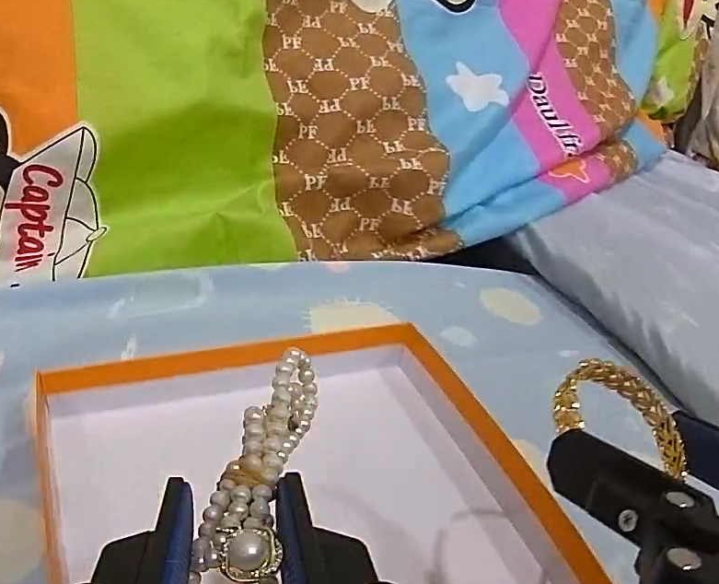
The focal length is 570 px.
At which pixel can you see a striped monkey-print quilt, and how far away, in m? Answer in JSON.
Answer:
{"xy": [138, 22], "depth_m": 0.350}

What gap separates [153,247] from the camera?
1.179 ft

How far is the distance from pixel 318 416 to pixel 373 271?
159mm

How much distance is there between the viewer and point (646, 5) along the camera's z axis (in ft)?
2.257

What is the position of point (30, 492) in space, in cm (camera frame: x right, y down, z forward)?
(-14.1, 8.8, 20.6)

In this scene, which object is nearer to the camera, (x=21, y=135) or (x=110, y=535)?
(x=110, y=535)

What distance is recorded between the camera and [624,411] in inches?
13.69

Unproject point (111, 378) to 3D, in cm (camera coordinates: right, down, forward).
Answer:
(-11.8, 4.1, 25.0)

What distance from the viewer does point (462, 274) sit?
1.490 ft

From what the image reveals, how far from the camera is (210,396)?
281mm

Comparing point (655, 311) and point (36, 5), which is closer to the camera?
point (36, 5)

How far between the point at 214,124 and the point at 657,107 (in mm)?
807

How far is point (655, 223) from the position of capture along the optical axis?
547 millimetres

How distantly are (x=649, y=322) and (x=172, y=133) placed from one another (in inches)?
14.69

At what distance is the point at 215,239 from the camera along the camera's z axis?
0.376 metres

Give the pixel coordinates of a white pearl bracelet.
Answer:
(258, 473)

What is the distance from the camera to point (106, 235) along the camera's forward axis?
1.165 feet

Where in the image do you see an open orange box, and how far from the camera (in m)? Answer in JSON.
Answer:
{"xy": [525, 473], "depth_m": 0.249}

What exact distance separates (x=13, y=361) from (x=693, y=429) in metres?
0.319

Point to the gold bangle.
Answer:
(617, 401)

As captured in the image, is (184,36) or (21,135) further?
(184,36)
